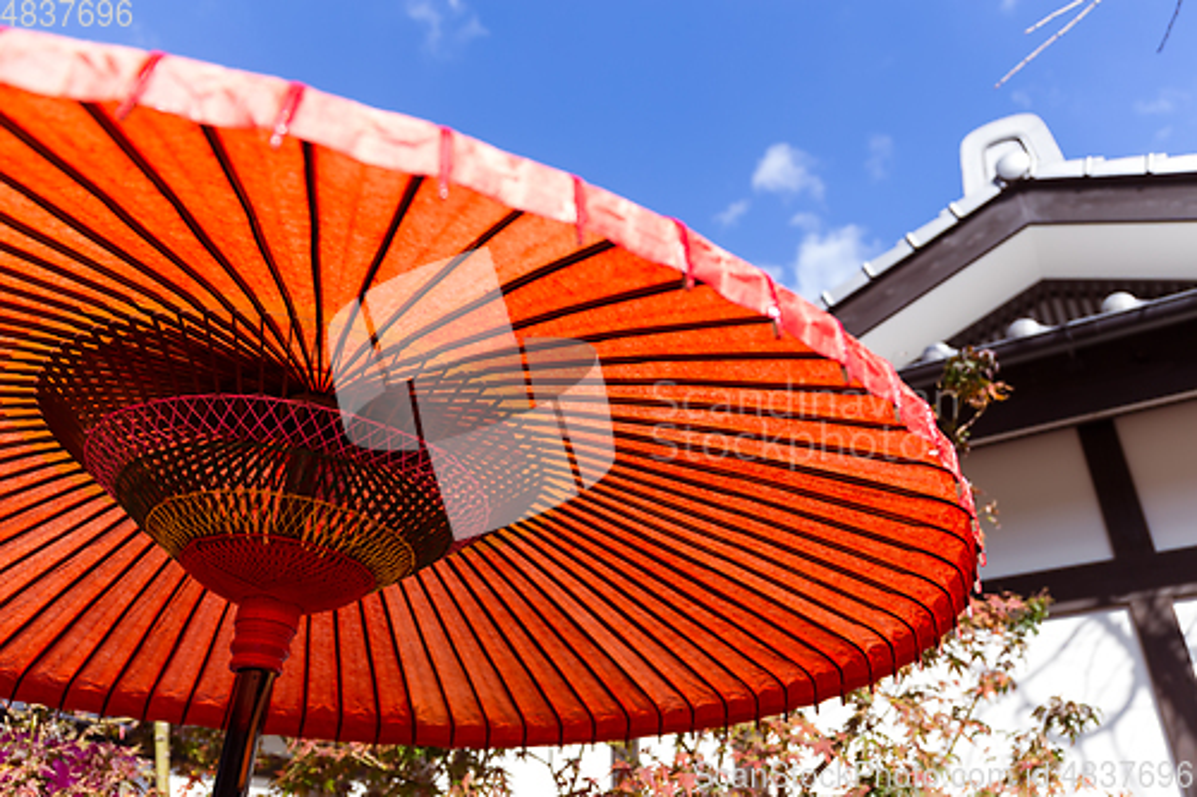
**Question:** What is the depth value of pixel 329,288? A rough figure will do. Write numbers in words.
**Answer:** One hundred ninety-three centimetres.

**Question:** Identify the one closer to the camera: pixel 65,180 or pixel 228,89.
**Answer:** Pixel 228,89.

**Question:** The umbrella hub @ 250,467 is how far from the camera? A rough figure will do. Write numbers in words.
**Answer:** One hundred ninety-seven centimetres.

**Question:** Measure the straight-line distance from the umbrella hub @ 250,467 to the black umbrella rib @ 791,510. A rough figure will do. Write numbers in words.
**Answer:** Ninety centimetres.

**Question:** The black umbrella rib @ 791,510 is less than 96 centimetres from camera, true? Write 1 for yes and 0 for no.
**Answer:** 0

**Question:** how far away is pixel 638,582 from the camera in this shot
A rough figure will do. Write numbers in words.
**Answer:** Two hundred forty-three centimetres.

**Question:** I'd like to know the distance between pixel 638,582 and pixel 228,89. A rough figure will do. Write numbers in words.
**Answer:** One hundred twenty-seven centimetres.

